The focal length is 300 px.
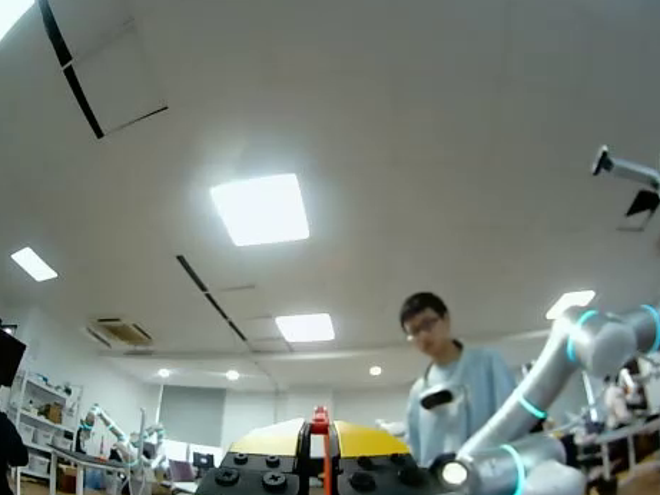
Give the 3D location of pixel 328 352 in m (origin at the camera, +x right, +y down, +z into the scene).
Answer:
(-0.017, 1.420, 3.937)

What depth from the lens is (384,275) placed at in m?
2.721

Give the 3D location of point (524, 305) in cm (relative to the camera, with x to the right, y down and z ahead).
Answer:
(247.3, 64.4, 322.8)

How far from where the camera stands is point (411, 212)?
2.141m

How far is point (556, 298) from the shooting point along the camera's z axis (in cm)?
314.5

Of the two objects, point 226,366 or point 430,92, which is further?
point 226,366

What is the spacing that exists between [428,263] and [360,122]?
1.475 metres

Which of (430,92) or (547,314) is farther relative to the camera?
(547,314)

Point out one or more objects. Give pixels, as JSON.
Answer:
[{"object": "tape", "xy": [321, 432]}]

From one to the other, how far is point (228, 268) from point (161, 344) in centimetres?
232.3

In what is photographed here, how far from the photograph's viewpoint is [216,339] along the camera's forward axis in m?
3.699

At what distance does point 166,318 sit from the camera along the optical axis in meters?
3.247

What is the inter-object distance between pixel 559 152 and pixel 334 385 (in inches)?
193.19

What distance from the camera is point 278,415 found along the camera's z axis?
16.113 feet

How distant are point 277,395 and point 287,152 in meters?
4.854

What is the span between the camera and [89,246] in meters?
2.212

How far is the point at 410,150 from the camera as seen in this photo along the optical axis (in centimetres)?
175.3

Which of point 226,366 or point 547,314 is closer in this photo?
point 547,314
